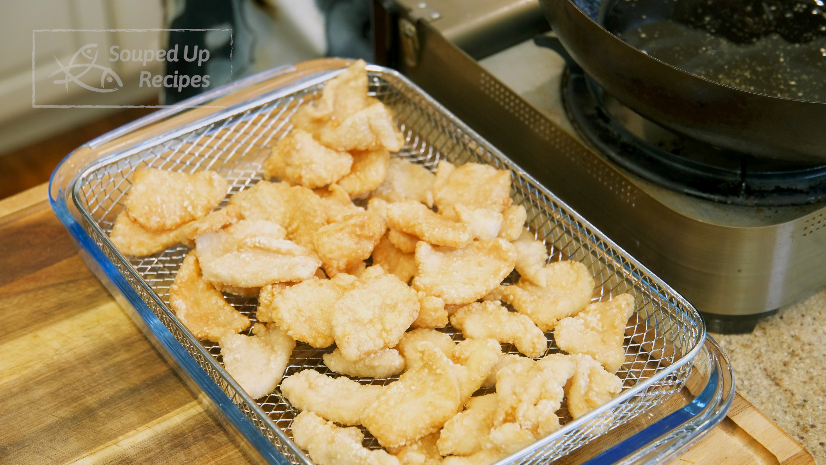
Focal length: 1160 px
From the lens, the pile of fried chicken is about 57.4 centimeters away.
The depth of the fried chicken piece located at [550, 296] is 59.9 centimeters.
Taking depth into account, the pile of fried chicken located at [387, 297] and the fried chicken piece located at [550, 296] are 8.8 centimeters apart.
